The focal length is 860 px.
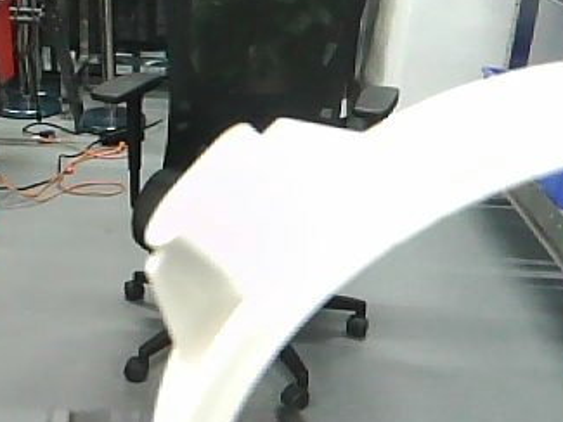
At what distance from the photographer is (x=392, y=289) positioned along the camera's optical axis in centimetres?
243.4

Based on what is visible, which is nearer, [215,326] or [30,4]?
[215,326]

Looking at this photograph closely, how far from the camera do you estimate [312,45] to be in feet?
6.879

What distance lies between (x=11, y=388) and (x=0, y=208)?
39.83 inches

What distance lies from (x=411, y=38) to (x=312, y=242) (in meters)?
2.919

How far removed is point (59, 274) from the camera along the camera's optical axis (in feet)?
7.774

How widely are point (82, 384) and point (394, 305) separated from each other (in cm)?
88.3

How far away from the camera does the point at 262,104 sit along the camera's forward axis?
2.122 metres

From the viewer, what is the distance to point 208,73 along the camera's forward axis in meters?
2.101

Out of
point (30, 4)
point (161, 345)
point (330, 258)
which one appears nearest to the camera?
point (330, 258)

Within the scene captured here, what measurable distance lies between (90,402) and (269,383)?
0.403 meters

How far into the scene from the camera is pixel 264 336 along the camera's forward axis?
0.083m

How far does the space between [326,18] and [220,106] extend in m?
0.323

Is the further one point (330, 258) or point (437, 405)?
point (437, 405)

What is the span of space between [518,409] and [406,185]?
200.2 cm

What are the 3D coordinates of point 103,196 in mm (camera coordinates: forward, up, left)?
(2892, 50, 607)

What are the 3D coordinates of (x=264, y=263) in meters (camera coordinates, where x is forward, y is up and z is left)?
(0.086, -0.005, 0.002)

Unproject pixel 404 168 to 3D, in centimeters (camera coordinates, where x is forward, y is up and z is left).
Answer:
(8.8, 0.4, -1.2)

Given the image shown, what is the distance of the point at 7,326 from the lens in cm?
210.8

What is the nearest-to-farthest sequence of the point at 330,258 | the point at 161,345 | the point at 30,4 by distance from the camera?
the point at 330,258 → the point at 161,345 → the point at 30,4

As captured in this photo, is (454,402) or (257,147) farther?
(454,402)

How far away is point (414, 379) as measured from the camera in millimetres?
2038

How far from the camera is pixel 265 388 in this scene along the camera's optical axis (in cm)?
192.4
